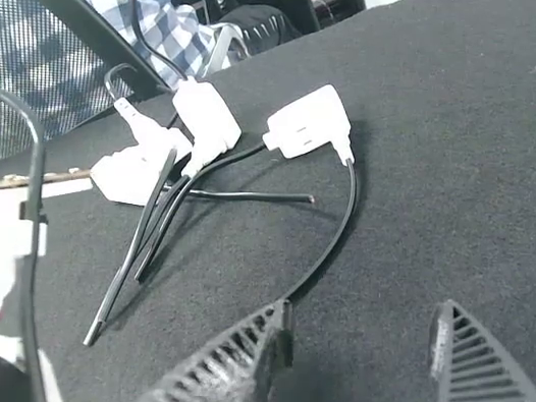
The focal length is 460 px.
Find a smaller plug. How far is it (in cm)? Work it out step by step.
Position in the image: (205, 113)
Edge pixels: (202, 82), (212, 159)
Apparent span = sqrt((212 - 202)**2 + (159 - 82)**2) = 78 px
Actual span ~ 5.2 cm
Depth = focal length * actual span / apparent span = 460 * 5.2 / 78 = 30.7 cm
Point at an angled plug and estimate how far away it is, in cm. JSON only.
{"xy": [308, 121], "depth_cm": 28.6}
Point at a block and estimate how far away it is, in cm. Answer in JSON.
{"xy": [127, 173], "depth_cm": 32.4}
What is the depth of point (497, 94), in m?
0.271
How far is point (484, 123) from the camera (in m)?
0.261
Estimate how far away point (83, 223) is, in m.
0.354
